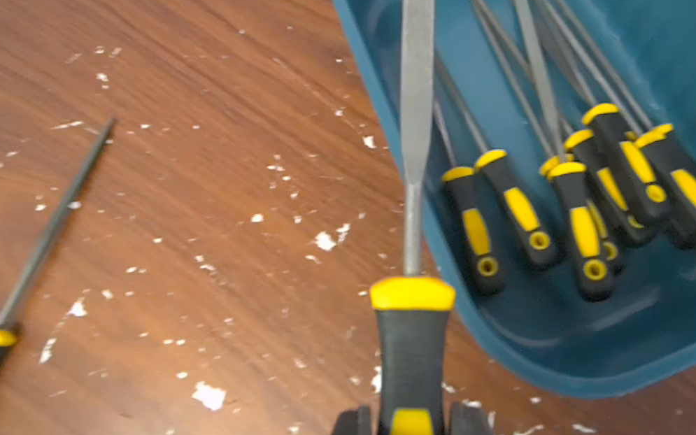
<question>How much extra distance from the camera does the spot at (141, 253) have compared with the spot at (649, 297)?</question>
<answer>43 mm</answer>
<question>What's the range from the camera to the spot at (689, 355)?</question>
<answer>164 mm</answer>
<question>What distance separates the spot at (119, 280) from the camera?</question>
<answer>265 mm</answer>
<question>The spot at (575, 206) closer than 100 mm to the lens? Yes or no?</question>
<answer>no</answer>
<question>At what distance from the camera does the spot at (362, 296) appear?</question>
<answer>248 mm</answer>
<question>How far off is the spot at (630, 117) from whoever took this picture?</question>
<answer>247 mm</answer>
